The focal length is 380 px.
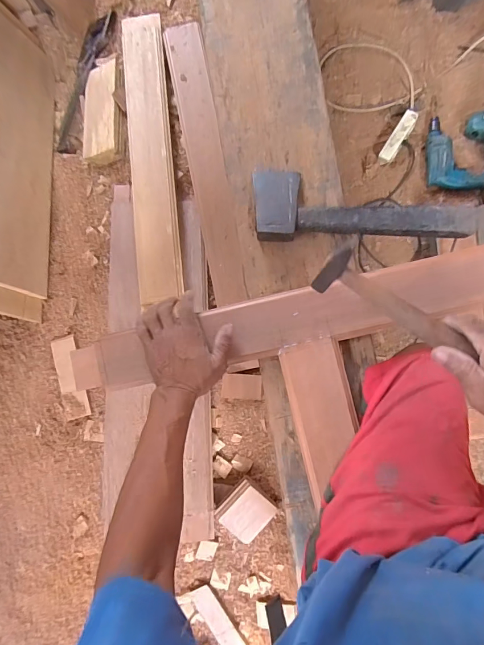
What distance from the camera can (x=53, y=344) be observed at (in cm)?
73.5

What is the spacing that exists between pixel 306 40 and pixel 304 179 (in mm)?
223

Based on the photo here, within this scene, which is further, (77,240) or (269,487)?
(77,240)

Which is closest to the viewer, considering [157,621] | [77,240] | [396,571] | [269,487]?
[157,621]

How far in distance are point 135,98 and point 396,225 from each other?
62.5 cm

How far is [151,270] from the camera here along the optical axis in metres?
0.752

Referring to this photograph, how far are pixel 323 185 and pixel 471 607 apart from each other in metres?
0.541

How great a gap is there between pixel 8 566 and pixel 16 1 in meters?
1.191

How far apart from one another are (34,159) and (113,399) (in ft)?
1.752

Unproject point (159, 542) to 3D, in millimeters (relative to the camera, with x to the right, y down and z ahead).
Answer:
(-83, 222, 381)

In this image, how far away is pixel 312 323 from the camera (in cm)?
55.4

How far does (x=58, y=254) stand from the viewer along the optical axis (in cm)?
80.5

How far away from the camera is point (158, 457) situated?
1.451 ft

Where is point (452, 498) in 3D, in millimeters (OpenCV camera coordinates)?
(254, 213, 454)

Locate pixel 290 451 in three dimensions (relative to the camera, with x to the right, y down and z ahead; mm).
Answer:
(74, 198, 580)

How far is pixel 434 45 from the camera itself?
3.827ft

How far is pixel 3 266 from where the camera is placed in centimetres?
69.0

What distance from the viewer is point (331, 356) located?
1.800ft

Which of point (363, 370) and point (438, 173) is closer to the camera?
point (363, 370)

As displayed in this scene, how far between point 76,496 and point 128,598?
0.426 metres

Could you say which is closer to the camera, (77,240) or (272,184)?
(272,184)

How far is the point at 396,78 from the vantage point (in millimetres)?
1188

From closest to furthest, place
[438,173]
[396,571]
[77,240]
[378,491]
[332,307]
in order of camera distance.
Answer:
[396,571], [378,491], [332,307], [77,240], [438,173]
